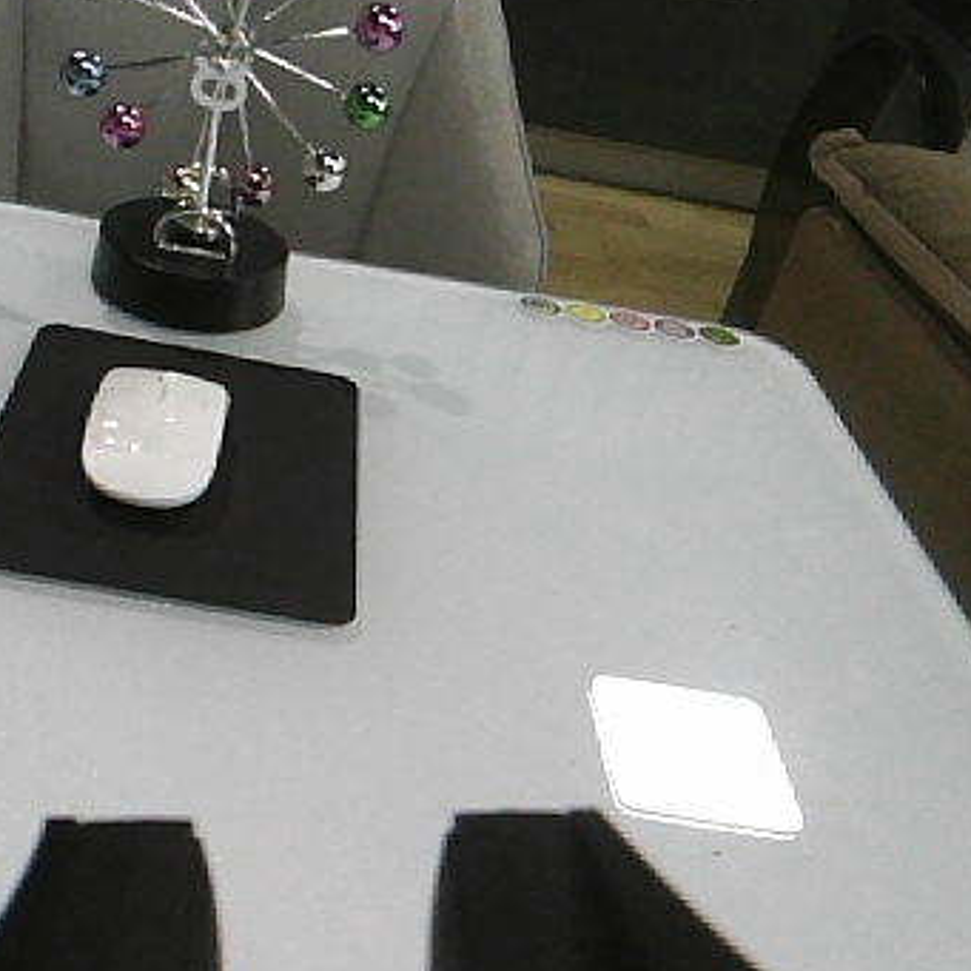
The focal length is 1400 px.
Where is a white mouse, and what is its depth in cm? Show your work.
Location: (152, 422)
Endpoints: (87, 421), (217, 453)
Apparent span = sqrt((217 - 87)**2 + (453 - 421)**2) = 134 px
True span ~ 5.7 cm
Distance from the camera = focal length * true span / apparent span = 1400 * 5.7 / 134 = 59.6 cm
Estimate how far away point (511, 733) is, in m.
0.52
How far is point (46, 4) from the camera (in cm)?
94.0
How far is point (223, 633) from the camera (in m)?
0.54
